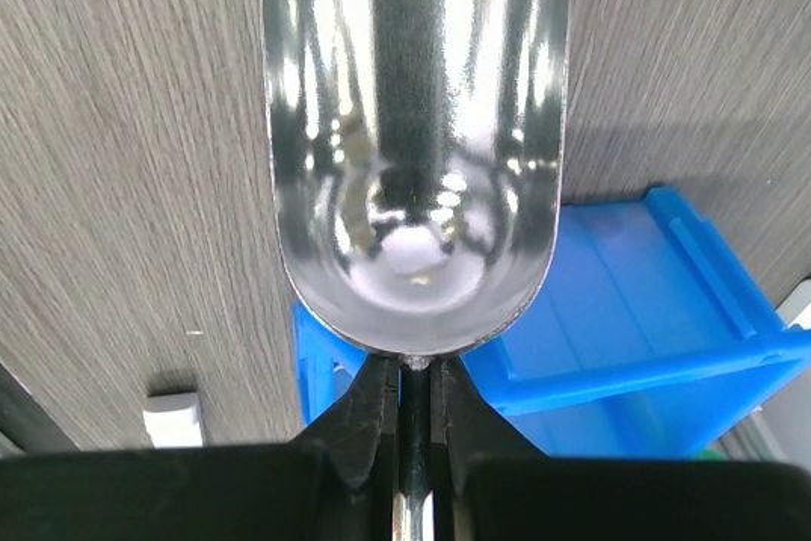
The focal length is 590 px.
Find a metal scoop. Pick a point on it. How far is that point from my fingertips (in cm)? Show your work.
Where the fingertips would meet: at (420, 353), depth: about 14.9 cm
Metal scoop: at (417, 32), depth: about 11.0 cm
Forward = object depth - fingertip depth = 11.0 - 14.9 = -3.9 cm
Right of the fingertips: about 0.0 cm
Down from the fingertips: about -6.4 cm
Distance = sqrt(forward^2 + right^2 + down^2) = sqrt((-3.9)^2 + 0.0^2 + (-6.4)^2) = 7.5 cm
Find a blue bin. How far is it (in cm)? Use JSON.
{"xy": [648, 343], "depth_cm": 26.0}
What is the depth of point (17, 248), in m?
0.25
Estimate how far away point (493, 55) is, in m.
0.11
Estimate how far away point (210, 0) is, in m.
0.19
